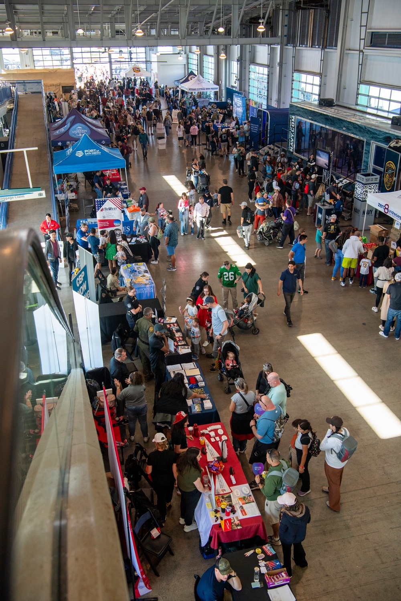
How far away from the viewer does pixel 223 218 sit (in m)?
15.4

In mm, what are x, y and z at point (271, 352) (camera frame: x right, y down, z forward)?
(1287, 939, 8836)

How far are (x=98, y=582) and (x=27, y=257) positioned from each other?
70 centimetres

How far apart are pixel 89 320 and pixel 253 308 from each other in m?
3.36

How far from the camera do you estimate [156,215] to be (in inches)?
577

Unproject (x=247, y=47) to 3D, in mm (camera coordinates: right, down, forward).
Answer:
(3149, -16922, 32656)

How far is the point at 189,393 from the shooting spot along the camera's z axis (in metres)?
6.68

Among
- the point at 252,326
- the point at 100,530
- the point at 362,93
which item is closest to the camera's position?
the point at 100,530

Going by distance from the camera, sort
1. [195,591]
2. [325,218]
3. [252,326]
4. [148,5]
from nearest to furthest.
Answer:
1. [195,591]
2. [252,326]
3. [325,218]
4. [148,5]

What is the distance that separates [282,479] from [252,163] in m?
15.5

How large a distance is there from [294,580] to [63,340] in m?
3.58

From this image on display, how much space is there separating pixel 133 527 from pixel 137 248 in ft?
25.6

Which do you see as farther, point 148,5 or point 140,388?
point 148,5

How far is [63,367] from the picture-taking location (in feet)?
9.12

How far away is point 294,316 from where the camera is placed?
10102 mm

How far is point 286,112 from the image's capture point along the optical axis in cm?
2331

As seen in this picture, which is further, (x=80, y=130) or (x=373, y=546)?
(x=80, y=130)

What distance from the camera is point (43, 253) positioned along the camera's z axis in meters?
1.63

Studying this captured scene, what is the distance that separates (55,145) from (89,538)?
16652 mm

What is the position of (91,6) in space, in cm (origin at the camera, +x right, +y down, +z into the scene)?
(-718, -1934, 3209)

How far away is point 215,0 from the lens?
26312 mm

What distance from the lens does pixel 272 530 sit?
18.3 ft

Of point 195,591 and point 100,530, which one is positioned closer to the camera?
point 100,530
